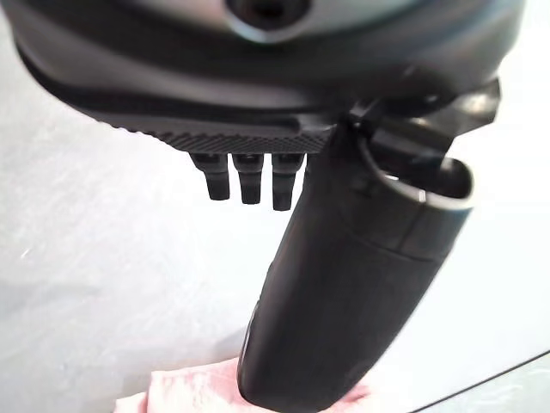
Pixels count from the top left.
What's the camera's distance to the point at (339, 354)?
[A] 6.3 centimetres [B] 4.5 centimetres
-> A
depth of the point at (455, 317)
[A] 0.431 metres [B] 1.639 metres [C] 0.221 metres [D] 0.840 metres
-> A
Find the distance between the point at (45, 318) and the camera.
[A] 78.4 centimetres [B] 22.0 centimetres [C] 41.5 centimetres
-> C
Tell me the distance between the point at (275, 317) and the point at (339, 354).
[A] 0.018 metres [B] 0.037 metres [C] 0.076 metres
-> A
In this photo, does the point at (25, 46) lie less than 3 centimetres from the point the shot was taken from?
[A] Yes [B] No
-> B
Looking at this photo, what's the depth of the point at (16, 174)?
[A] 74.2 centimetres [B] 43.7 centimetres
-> B
